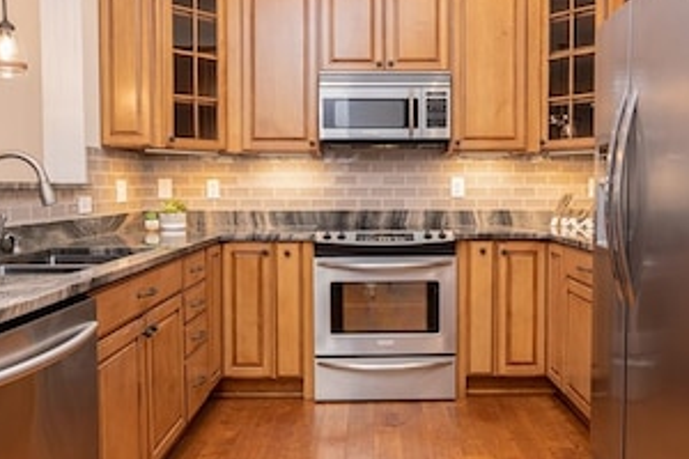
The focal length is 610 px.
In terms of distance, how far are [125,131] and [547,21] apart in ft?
8.02

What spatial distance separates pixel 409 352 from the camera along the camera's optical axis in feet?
11.0

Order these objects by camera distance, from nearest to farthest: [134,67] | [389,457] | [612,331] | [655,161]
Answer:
[655,161] < [612,331] < [389,457] < [134,67]

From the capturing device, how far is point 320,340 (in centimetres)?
336

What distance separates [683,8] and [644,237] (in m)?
0.67

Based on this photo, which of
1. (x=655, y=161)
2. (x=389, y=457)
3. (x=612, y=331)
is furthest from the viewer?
(x=389, y=457)

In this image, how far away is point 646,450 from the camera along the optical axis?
6.17 ft

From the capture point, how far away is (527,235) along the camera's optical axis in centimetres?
335

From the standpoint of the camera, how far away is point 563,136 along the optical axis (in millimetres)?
3466

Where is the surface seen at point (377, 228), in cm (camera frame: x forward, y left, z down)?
(389, -22, -1)

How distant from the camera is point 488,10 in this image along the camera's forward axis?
3.51 m

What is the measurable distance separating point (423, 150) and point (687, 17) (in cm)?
223

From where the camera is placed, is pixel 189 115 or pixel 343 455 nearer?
pixel 343 455

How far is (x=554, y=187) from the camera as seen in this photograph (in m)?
3.85

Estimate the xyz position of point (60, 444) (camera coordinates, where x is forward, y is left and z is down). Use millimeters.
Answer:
(1531, 690, 523)

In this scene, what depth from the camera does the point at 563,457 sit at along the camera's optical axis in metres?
2.62

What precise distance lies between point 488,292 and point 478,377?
49 centimetres

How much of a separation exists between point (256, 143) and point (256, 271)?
2.55 feet

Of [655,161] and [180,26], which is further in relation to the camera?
[180,26]

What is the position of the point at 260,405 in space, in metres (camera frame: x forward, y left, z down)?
(3.37, 0.45, 0.96)

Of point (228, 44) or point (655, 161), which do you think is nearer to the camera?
point (655, 161)

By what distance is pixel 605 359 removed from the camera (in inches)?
86.5

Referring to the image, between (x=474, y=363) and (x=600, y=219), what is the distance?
4.84ft
